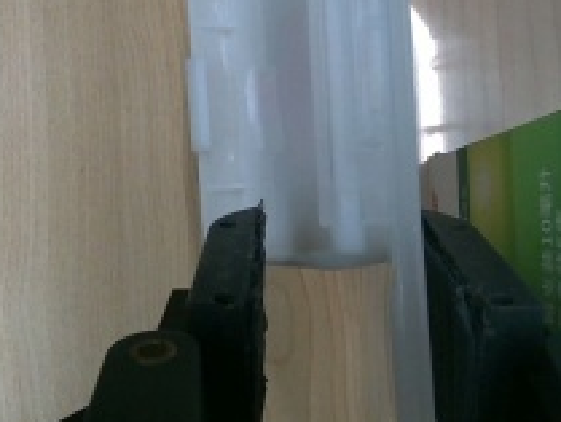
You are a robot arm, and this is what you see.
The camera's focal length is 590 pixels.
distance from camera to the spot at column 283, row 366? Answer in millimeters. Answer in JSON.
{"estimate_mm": 177}
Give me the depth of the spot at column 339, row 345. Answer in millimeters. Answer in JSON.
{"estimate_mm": 176}
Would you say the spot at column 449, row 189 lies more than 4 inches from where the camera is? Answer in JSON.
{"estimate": true}
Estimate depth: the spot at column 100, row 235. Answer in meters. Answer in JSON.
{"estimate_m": 0.178}
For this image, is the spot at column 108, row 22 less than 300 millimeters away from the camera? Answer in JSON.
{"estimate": true}
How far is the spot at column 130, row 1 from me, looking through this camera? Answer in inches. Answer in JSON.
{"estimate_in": 7.0}
